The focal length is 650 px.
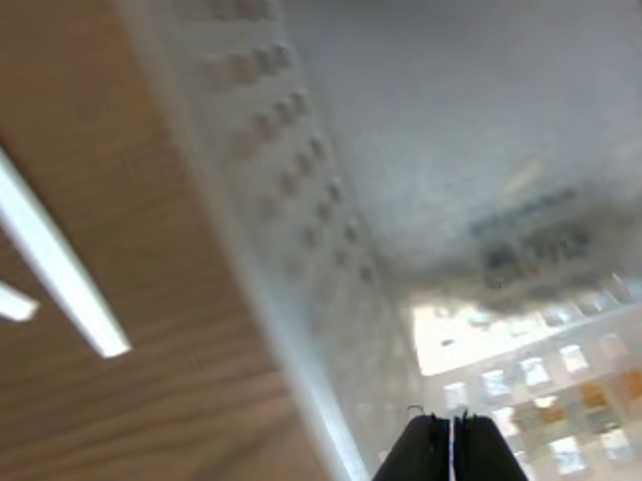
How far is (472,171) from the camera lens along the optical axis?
20.0 centimetres

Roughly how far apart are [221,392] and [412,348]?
0.07 meters

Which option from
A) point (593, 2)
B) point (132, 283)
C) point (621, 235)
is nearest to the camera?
point (593, 2)

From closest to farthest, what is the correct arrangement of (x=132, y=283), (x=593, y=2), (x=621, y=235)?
(x=593, y=2) → (x=621, y=235) → (x=132, y=283)

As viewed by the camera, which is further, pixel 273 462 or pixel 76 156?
pixel 273 462

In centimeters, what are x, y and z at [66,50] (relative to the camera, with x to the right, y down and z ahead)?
(-7.2, -5.6, 20.3)

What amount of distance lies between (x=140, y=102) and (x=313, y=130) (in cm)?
5.3

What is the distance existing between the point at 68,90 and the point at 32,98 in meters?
0.01

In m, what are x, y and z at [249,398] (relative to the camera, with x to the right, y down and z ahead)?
(-0.023, 0.055, 0.234)

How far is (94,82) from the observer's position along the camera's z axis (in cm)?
20.5

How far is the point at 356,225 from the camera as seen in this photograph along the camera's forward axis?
0.20 m

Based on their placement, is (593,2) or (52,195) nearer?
(593,2)

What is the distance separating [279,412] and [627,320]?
0.12 m

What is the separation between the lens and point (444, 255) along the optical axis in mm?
210

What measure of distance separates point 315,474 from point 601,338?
0.11m

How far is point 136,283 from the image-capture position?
0.22 m

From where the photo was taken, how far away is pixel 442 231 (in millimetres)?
207

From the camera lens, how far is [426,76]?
0.631 ft

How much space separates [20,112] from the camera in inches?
8.27

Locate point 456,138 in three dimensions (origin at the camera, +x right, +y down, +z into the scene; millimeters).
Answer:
(42, -32, 197)

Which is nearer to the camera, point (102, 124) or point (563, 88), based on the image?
point (563, 88)

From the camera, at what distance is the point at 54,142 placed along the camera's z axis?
21.2 cm

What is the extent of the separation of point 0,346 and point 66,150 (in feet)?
0.24
